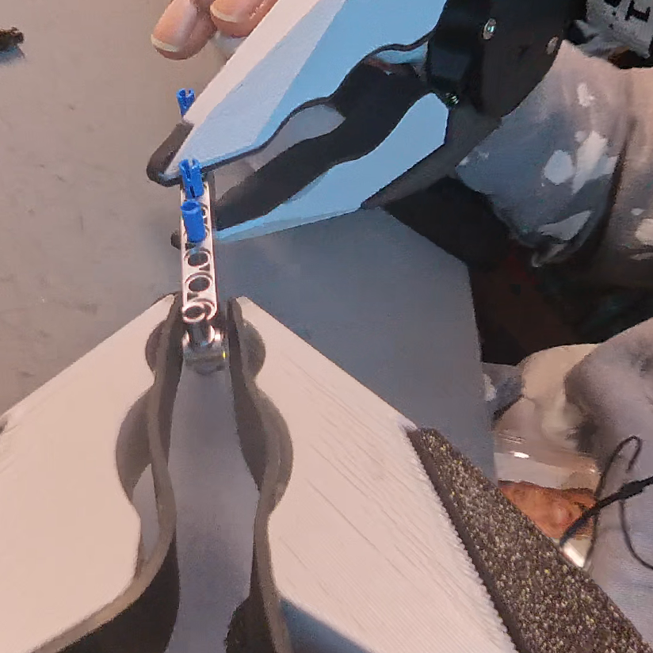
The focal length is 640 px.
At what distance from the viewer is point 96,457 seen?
3.33 inches

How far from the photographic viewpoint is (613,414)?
34.1cm

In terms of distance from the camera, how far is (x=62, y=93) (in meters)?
0.207

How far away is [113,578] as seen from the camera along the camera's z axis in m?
0.068

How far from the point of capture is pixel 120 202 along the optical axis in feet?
0.673

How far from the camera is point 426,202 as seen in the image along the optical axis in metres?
0.368

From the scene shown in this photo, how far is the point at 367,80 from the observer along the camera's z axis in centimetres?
21.4
